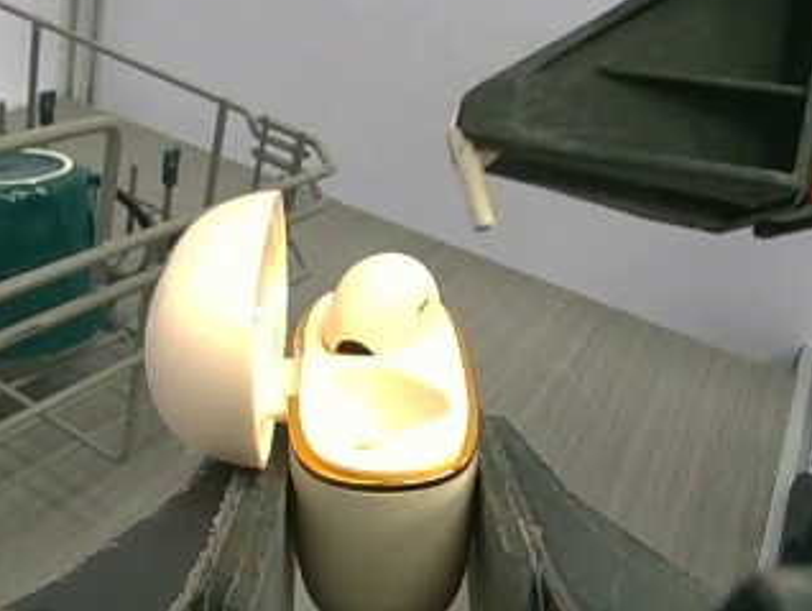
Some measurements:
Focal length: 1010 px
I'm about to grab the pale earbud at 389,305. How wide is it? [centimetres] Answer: Roughly 1.5 centimetres
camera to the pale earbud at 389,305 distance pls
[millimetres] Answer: Roughly 131 millimetres
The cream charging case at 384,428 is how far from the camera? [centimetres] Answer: Roughly 11.5 centimetres
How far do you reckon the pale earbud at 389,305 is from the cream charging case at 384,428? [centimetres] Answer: Roughly 2.1 centimetres
